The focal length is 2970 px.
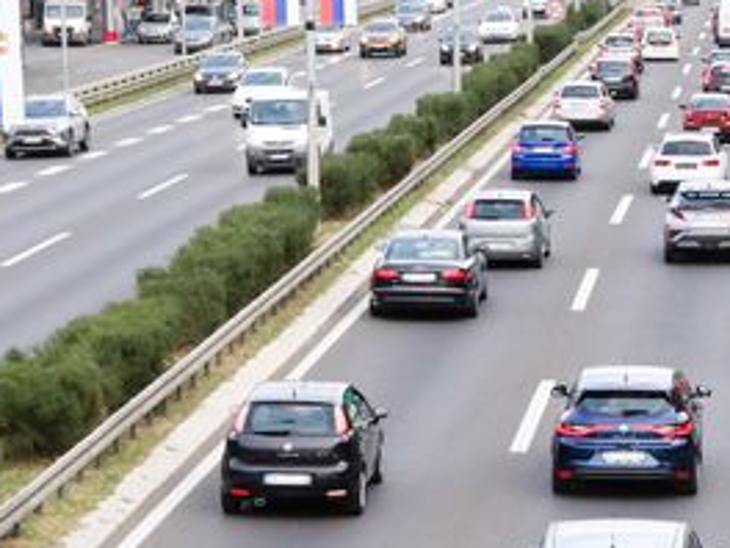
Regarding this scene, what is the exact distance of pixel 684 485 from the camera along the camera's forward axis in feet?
108

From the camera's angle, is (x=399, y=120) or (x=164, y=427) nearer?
(x=164, y=427)

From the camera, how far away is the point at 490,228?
5305 centimetres

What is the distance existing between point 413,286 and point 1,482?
562 inches

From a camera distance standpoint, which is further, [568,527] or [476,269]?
[476,269]

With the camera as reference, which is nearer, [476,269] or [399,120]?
[476,269]

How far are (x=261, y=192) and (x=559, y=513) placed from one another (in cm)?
3522

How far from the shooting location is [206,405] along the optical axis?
3952cm

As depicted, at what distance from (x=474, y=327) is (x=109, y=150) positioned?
34.2 metres

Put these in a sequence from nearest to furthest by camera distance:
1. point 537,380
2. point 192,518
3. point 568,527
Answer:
point 568,527 → point 192,518 → point 537,380

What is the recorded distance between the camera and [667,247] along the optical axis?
53698mm

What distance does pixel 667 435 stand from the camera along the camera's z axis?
107 feet

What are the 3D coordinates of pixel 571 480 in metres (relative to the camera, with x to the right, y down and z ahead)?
(2.29, 2.28, 32.87)

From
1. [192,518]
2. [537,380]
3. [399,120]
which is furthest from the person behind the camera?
[399,120]

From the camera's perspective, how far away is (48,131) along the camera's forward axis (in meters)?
76.9

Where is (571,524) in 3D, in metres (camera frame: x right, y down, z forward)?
(1.74, 2.11, 24.95)

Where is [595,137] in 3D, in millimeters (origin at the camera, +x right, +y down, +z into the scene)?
(6206, -3674, 80046)

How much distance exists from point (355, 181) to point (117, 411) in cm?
2282

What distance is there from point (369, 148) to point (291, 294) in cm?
1475

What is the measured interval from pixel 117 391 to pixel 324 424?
18.3 feet

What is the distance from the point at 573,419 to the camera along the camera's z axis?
1293 inches

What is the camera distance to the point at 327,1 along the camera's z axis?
6983cm

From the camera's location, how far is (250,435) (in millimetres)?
32297
